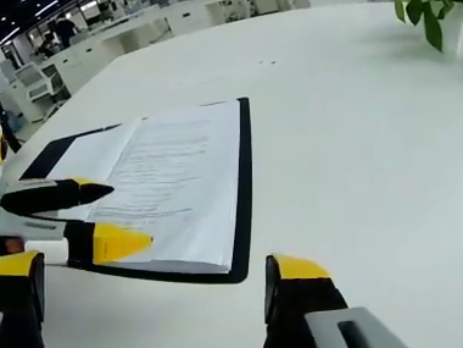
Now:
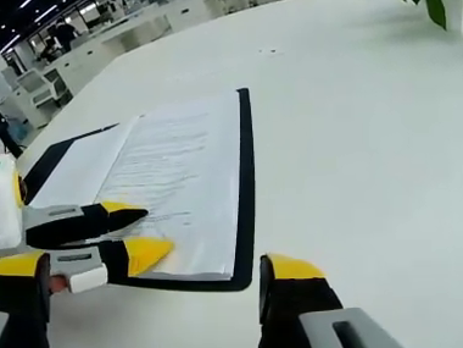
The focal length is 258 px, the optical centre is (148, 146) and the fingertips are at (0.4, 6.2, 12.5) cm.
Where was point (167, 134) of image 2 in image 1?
[169, 137]
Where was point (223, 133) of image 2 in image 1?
[224, 139]
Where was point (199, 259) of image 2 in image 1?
[198, 253]
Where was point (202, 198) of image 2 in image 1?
[202, 197]
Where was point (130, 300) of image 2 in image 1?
[131, 291]
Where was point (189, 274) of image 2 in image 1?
[188, 266]
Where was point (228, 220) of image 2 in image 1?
[226, 218]
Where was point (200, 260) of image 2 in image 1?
[198, 254]
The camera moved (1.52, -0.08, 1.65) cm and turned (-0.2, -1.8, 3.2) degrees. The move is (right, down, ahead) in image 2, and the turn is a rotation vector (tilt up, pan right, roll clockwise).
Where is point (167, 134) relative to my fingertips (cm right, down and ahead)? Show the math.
Match in image 1: (169, 137)
Lens distortion: too large to triangulate
Depth: about 37.8 cm
Right of the camera = (x - centre x) * depth / focal length = (167 - 148) * 37.8 / 258 = 2.8 cm
Down from the camera = (y - centre y) * depth / focal length = (134 - 146) * 37.8 / 258 = -1.8 cm
Offset = (right, down, depth) - fingertips = (2.8, -1.8, 37.8) - (0.4, 6.2, 12.5) = (2.4, -8.0, 25.3) cm
Between the fingers? no
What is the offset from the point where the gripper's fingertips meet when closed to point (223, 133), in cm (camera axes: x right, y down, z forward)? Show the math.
Match in image 1: (224, 139)
Lens distortion: small
Without the rotation = (224, 139) rotated by (0.2, 1.8, -3.2) degrees = (232, 134)
Disparity in x = 232 - 223 = 9 px, too small to triangulate
Depth: about 32.2 cm
Right of the camera: about 9.7 cm
Down from the camera: about -1.7 cm
Offset = (right, down, depth) - fingertips = (9.7, -1.7, 32.2) - (0.4, 6.2, 12.5) = (9.3, -7.9, 19.7) cm
Between the fingers? no
